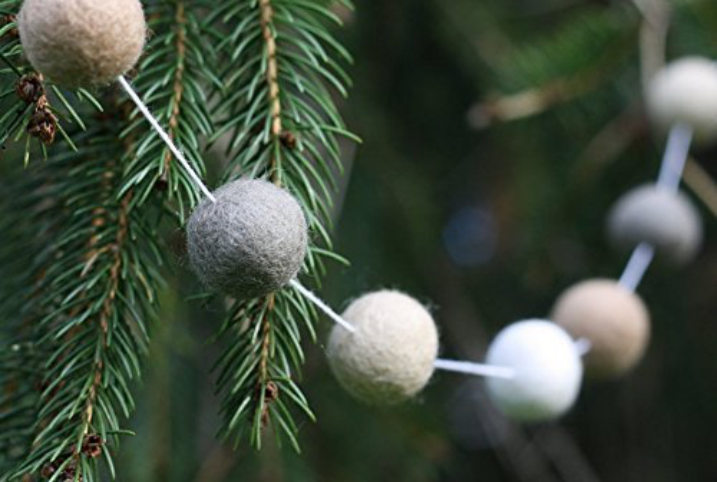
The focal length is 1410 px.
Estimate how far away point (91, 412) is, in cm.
27.6
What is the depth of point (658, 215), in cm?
39.9
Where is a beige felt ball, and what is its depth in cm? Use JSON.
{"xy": [385, 347], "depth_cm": 29.5}
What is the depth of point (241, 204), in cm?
26.1
